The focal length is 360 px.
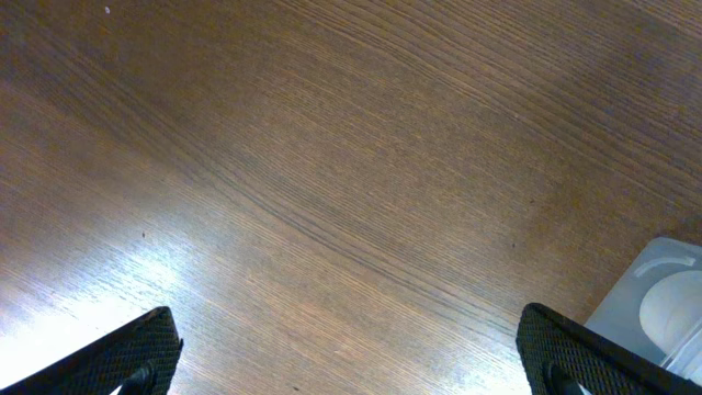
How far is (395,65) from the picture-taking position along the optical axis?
28.3 centimetres

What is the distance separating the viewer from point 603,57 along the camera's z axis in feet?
0.853

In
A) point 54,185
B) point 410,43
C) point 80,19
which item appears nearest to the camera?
point 410,43

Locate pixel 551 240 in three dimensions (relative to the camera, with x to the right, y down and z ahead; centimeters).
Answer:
(16.1, 3.4, 28.7)

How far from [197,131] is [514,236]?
11.28 inches

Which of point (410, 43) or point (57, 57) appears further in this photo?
point (57, 57)

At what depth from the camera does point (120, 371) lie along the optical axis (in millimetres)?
72

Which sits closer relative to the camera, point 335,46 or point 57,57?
point 335,46

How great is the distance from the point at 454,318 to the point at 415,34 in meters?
0.238

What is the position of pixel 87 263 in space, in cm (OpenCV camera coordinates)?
(-26.9, 6.6, 35.7)

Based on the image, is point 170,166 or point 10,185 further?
point 10,185

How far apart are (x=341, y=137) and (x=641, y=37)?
231mm

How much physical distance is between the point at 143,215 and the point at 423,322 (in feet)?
0.918

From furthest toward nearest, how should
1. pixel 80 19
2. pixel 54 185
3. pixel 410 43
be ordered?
pixel 54 185
pixel 80 19
pixel 410 43

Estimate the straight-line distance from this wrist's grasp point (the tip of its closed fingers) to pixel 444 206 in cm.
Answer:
21.6

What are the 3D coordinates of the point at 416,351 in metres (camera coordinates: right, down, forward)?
(0.057, 0.138, 0.319)

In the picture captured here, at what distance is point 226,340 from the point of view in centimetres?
34.7

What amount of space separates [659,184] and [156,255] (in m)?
0.436

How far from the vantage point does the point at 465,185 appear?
0.951ft

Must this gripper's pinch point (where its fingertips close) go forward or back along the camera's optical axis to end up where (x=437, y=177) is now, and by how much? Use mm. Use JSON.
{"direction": "forward", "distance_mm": 197}

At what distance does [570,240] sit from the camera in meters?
0.284

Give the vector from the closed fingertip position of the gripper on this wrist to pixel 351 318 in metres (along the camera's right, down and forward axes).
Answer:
(0.000, 0.076, 0.228)

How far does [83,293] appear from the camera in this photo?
0.364m

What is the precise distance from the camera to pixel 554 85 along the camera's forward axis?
10.54 inches

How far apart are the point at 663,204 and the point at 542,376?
10.60 inches

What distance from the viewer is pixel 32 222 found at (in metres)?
0.359

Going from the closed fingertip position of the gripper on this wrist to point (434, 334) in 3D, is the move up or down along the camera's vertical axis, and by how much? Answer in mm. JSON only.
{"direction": "down", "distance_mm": 86}
